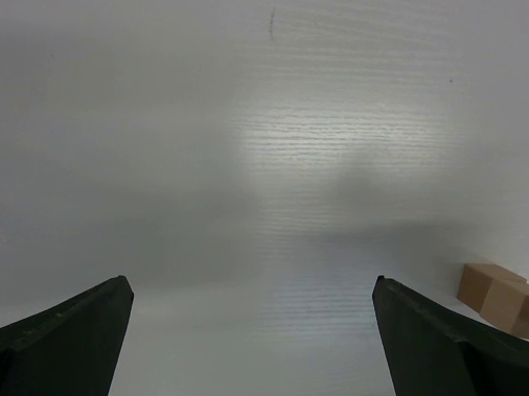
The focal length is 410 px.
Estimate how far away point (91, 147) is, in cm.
23.6
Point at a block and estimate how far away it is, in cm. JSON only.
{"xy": [479, 276], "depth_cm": 29.3}
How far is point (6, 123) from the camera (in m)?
0.224
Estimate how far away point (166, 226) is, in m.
0.256
